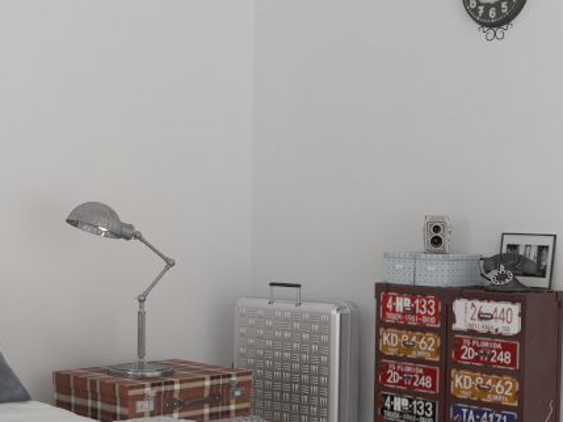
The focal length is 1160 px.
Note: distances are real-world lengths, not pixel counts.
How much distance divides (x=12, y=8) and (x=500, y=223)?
219 cm

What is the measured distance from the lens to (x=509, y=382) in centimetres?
437

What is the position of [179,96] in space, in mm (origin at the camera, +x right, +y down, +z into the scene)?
(-477, -533, 5493)

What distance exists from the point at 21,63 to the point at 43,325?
1105mm

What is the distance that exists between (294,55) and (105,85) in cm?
96

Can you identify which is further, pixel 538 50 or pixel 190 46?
pixel 190 46

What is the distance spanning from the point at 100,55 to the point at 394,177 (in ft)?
4.59

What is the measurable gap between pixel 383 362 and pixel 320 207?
956mm

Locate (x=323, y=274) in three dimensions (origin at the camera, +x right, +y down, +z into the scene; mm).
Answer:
(198, 300, 5461)

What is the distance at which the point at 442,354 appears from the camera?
4600mm

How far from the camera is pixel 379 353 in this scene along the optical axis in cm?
484

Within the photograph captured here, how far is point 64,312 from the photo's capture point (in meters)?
5.05

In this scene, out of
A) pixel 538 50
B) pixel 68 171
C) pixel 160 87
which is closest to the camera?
pixel 538 50

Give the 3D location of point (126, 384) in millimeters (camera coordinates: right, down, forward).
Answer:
(-592, 666, 4438)

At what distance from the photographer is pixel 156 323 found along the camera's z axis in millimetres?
5409

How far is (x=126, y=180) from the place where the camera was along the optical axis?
5.28 meters

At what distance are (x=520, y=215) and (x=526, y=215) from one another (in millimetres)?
30

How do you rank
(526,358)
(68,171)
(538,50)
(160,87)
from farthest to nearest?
1. (160,87)
2. (68,171)
3. (538,50)
4. (526,358)

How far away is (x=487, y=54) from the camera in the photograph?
4.82 m

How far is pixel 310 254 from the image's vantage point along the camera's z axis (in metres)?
5.53

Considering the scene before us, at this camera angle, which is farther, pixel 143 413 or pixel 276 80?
pixel 276 80

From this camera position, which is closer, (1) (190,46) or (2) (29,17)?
(2) (29,17)

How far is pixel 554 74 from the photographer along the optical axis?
15.1ft
